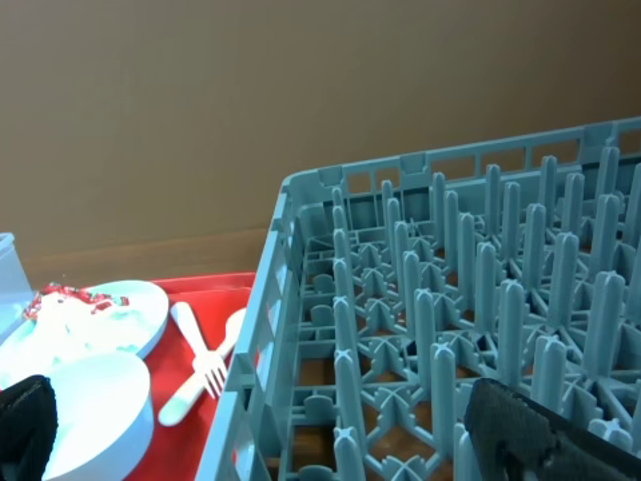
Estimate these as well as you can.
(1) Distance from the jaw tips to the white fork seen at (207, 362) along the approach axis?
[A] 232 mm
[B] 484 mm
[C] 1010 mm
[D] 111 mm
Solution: A
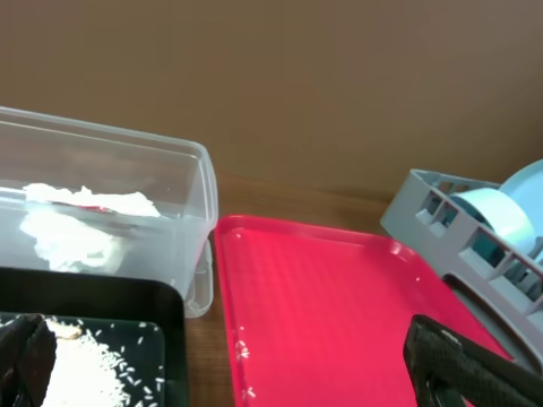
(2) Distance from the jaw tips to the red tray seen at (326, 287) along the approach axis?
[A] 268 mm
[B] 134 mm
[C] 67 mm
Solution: A
